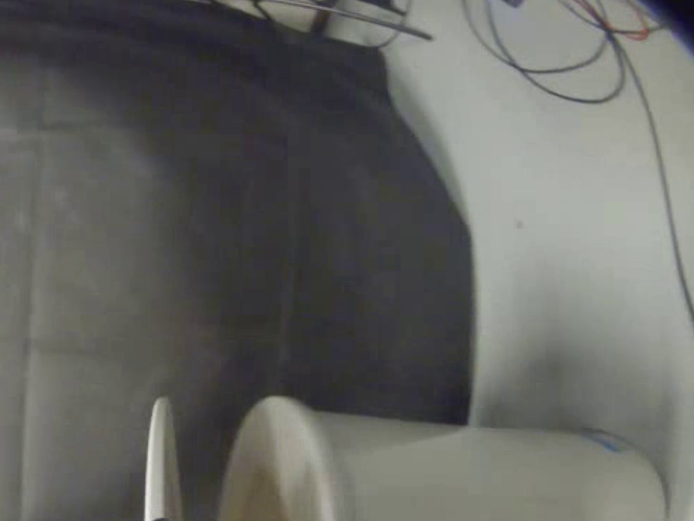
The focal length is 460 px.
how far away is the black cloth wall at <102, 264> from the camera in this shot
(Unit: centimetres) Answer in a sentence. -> From the lens, the black cloth wall at <102, 264> is about 53.2 cm away.
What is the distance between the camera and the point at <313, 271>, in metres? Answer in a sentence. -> Relative to the camera, the point at <313, 271> sits at a depth of 0.639 m.
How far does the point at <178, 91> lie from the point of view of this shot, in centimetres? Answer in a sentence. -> The distance from the camera to the point at <178, 91> is 60.4 cm.
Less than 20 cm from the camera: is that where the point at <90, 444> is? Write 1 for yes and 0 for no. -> 0
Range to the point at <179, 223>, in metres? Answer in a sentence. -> The camera is separated from the point at <179, 223> by 0.576 m.
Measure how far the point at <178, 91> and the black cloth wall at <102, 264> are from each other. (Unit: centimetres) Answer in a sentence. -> The distance from the point at <178, 91> to the black cloth wall at <102, 264> is 32.1 cm.
